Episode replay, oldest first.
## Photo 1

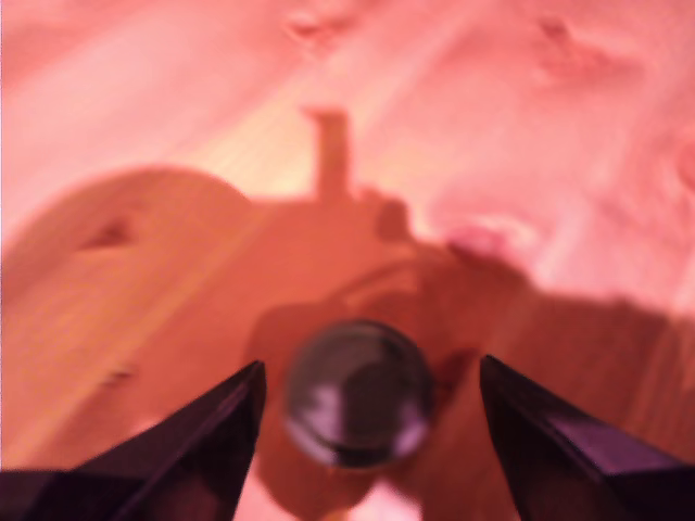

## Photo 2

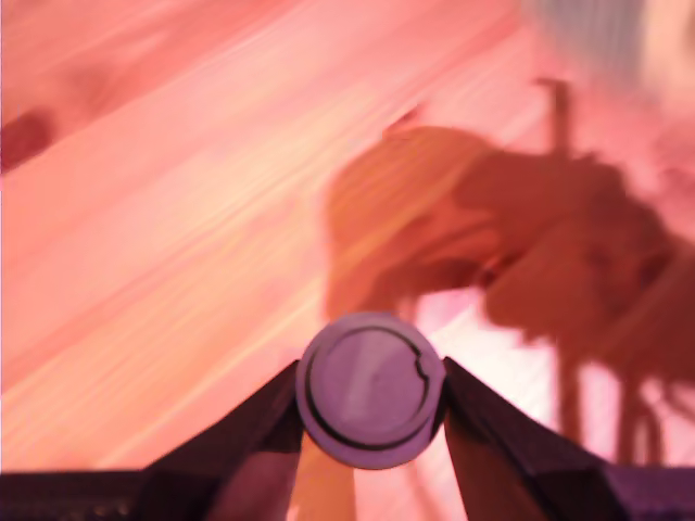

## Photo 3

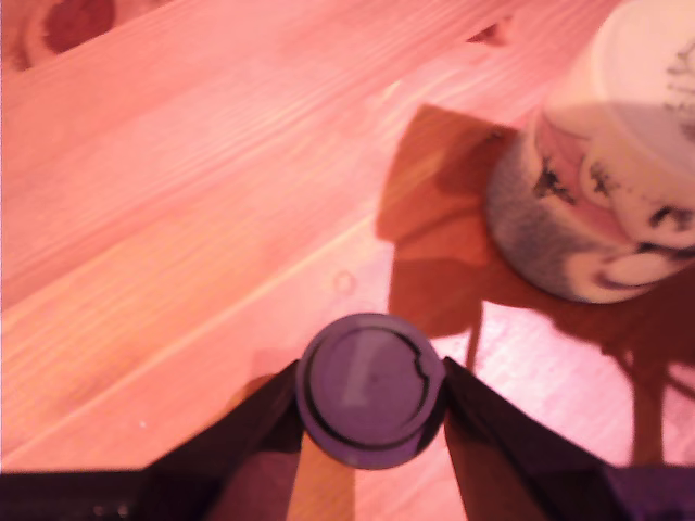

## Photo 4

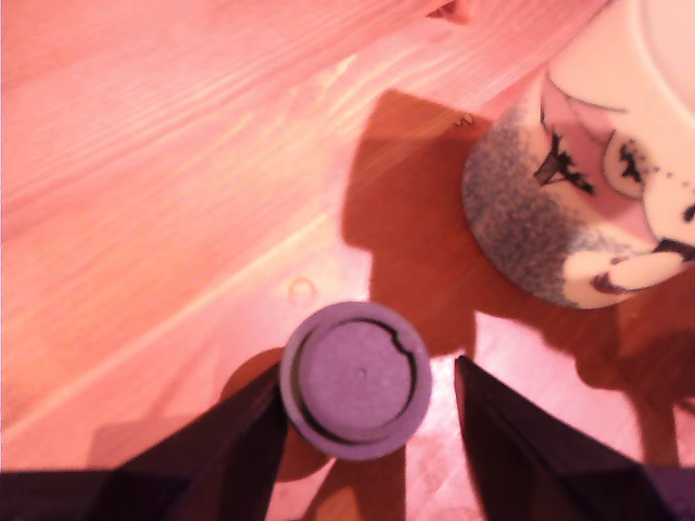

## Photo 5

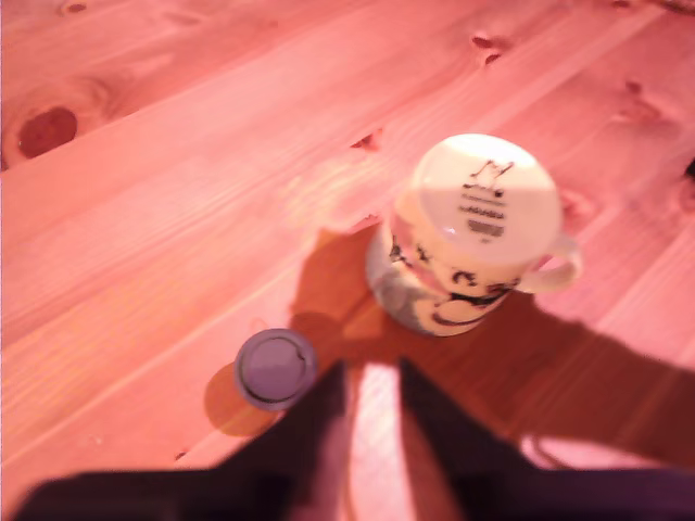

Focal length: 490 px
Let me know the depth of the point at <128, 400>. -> It's about 0.24 m away.
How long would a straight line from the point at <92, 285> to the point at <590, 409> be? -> ~0.28 m
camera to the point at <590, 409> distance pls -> That's 0.28 m.
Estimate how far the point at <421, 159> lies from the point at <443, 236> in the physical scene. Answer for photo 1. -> Straight line: 0.04 m.
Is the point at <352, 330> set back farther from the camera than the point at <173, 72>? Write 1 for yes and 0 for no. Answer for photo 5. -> 0
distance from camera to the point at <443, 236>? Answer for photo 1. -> The camera is 0.19 m from the point at <443, 236>.
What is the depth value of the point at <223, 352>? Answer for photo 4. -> 0.15 m or so.
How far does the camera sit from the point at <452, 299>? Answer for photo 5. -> The camera is 0.24 m from the point at <452, 299>.
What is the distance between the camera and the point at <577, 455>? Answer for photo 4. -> It's 0.08 m away.
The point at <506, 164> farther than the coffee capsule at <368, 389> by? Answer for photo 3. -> Around 0.07 m deeper.
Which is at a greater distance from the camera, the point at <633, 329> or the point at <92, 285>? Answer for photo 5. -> the point at <633, 329>
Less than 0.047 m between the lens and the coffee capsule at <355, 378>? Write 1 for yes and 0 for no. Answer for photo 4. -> 0
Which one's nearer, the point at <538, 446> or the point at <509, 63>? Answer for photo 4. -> The point at <538, 446> is closer.
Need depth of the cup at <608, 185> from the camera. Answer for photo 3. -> Roughly 0.15 m.
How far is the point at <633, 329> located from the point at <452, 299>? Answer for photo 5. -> ~0.15 m
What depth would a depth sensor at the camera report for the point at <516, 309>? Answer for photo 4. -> Somewhere near 0.18 m.
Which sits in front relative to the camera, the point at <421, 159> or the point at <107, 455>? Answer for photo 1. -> That would be the point at <107, 455>.
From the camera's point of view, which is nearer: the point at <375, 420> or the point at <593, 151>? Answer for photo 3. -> The closer one is the point at <375, 420>.
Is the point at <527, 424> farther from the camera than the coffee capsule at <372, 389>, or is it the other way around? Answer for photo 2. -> The coffee capsule at <372, 389> is more distant.
